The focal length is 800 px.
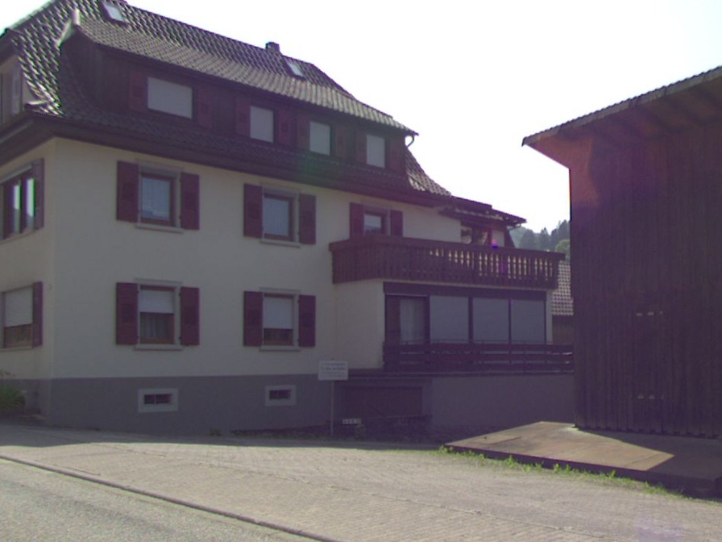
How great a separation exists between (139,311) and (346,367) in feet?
18.1

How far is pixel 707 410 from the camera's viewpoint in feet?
46.1

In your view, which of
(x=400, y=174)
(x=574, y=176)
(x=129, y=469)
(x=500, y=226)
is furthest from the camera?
(x=500, y=226)

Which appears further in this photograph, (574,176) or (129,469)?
(574,176)

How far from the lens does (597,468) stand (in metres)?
13.4

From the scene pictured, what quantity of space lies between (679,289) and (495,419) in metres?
8.70

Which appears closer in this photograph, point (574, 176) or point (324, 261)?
point (574, 176)

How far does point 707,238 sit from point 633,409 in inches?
149

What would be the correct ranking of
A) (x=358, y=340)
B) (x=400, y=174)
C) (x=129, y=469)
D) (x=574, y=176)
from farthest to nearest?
(x=400, y=174) > (x=358, y=340) > (x=574, y=176) > (x=129, y=469)

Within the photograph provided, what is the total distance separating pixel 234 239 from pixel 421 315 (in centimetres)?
586

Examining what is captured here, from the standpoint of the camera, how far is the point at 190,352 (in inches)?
880

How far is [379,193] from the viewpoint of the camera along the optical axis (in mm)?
26552

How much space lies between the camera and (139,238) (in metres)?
21.9

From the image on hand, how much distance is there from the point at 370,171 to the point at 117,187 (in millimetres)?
8240

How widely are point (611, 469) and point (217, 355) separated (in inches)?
496

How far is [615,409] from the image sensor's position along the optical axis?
16.1 metres

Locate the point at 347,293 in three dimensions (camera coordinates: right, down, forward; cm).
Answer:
(-32, 68, 2485)

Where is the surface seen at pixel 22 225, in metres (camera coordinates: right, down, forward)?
(-8.47, -1.07, 22.75)

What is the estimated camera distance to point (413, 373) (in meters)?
22.6

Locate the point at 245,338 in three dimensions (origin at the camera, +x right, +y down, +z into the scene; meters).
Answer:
(-3.11, 1.84, 23.30)

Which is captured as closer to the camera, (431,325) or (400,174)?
(431,325)

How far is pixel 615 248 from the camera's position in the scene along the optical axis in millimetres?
16437

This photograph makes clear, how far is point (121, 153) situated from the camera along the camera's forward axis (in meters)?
21.8
